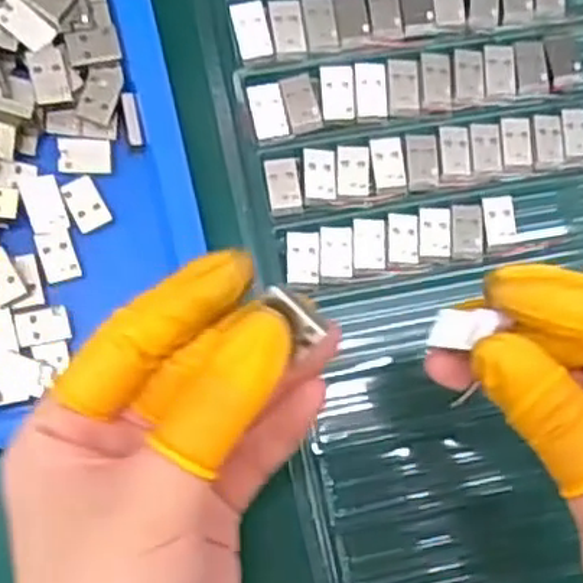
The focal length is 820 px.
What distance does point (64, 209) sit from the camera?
0.310m

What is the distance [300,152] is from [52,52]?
89 mm

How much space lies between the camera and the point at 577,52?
0.322 meters

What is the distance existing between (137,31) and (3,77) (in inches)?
1.90

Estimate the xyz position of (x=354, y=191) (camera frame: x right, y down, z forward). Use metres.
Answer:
(0.025, -0.035, 0.313)

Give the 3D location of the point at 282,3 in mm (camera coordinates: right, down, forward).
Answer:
(-1, -102, 324)

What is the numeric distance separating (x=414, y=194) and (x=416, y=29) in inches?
2.43

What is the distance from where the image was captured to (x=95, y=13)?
32.0cm

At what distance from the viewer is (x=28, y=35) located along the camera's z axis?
31.4 centimetres

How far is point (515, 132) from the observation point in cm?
31.6

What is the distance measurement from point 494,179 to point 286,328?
0.144 metres

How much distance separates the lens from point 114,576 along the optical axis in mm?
195

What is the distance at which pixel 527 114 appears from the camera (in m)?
0.317

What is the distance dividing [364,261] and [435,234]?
0.093 feet

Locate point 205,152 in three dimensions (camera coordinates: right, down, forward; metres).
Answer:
(-0.030, -0.049, 0.323)

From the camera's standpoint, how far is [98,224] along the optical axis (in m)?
0.311

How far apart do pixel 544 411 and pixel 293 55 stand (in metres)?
0.181

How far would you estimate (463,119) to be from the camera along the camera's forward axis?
318mm
